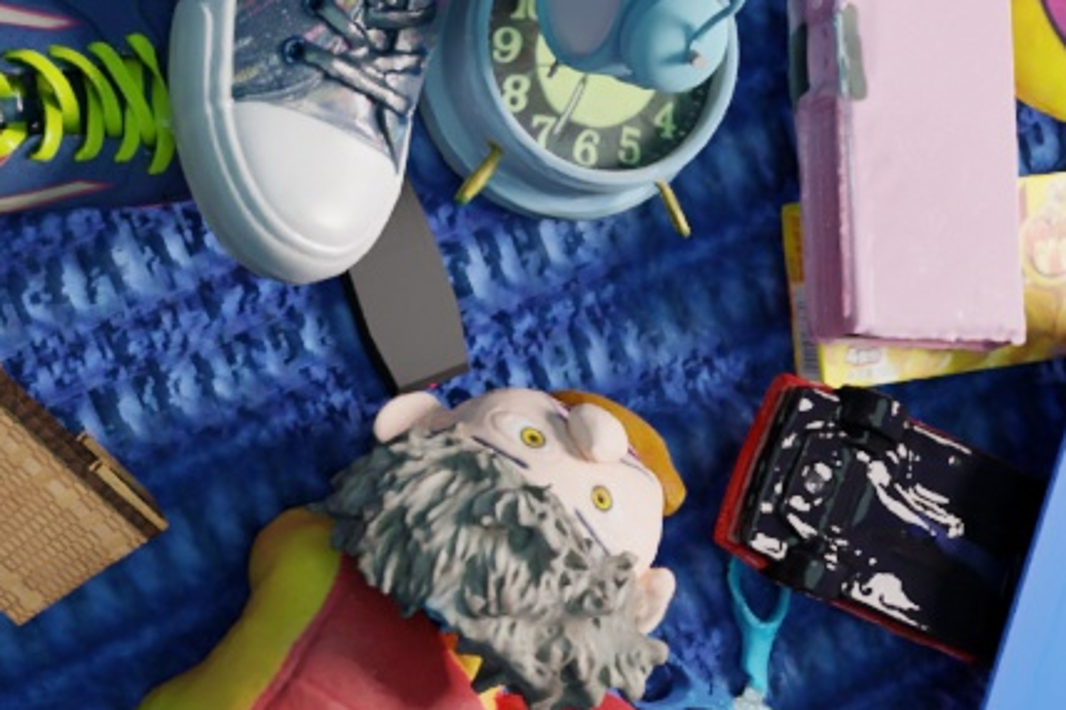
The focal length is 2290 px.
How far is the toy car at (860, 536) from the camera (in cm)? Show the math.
Edge pixels: (739, 451), (1022, 568)
Physical size ≈ 12.2 cm
Size in the image = √((1022 - 739)² + (568 - 451)²) = 306 px
Distance from the camera = focal length × physical size / size in the image = 2290 × 12.2 / 306 = 91.3 cm
